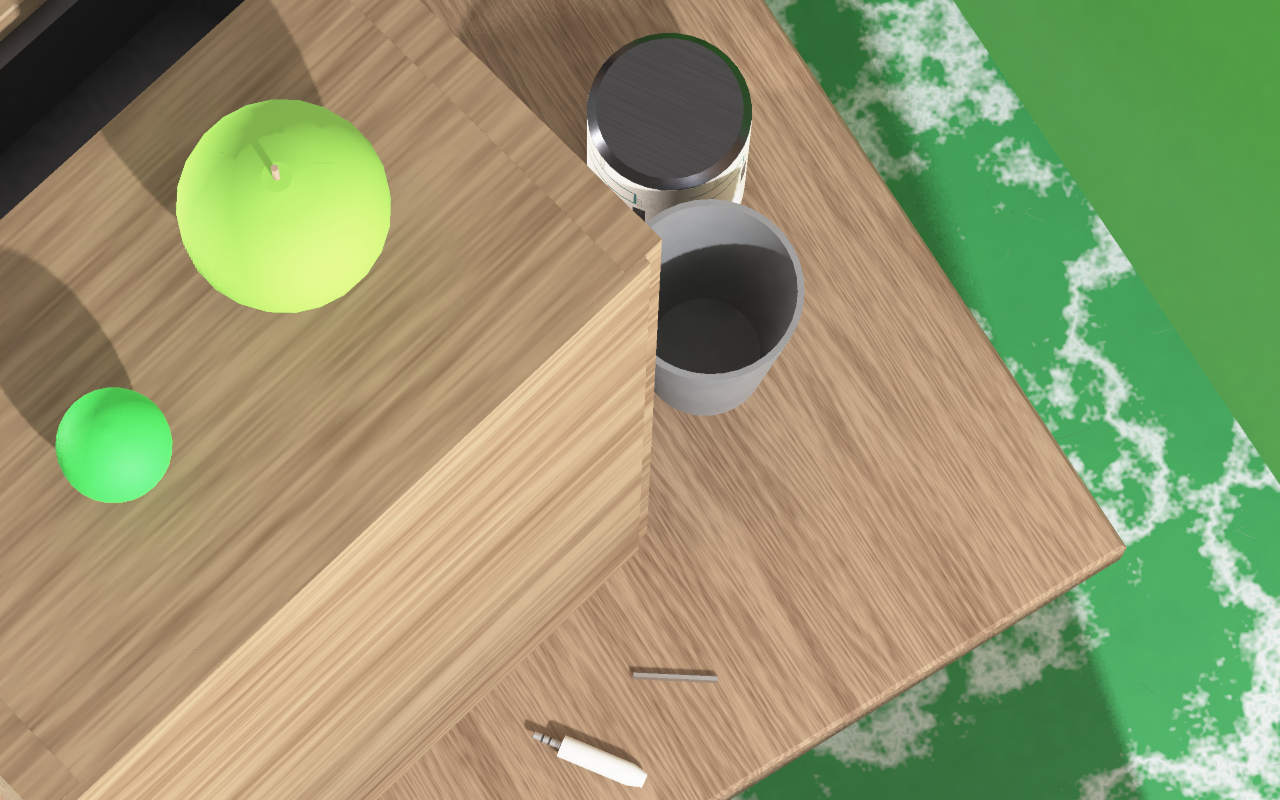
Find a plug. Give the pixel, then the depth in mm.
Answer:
(596,760), 1921 mm

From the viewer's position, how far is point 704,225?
1901 millimetres

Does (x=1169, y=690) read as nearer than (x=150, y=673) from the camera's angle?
No

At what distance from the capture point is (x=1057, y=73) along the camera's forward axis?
103.67 inches

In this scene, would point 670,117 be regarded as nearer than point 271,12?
No

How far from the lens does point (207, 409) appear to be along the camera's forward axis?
1483 millimetres

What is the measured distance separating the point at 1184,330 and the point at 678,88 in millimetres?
862

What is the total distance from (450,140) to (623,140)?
38.7cm

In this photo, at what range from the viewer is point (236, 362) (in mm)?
1487

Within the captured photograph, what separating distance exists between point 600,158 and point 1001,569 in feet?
0.88

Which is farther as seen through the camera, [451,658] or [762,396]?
[762,396]

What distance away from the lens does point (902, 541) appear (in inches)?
77.11

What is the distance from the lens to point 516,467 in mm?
1592

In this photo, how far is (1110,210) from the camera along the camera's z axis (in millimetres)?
2693

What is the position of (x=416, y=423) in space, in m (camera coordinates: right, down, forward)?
(-0.078, 0.008, 1.482)

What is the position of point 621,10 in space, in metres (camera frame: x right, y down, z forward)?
(-0.009, -0.186, 2.022)

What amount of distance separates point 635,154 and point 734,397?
0.12m

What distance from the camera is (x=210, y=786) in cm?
160.8
